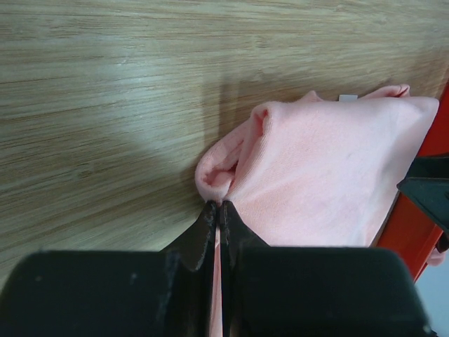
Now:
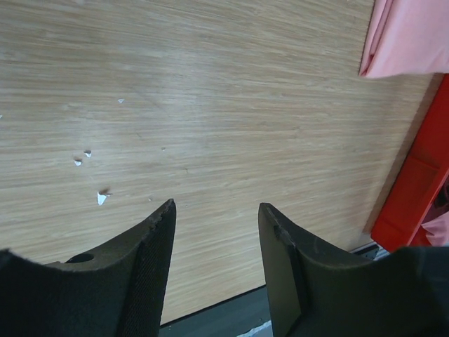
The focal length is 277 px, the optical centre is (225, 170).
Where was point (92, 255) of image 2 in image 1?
on the gripper
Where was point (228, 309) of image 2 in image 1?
out of view
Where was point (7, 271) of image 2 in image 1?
on the gripper
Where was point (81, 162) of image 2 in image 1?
out of view
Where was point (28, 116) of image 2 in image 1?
out of view
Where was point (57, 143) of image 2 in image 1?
out of view
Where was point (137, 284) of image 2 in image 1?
on the gripper
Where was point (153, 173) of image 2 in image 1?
out of view
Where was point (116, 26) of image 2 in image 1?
out of view
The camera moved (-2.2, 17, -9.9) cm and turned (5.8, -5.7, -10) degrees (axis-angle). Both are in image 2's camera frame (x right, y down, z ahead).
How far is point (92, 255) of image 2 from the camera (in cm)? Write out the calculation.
In image 1: it moves with the camera, so can't triangulate
Estimated depth: about 7.5 cm
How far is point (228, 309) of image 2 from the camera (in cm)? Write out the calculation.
In image 1: out of view, so can't triangulate
Estimated depth: about 44.8 cm
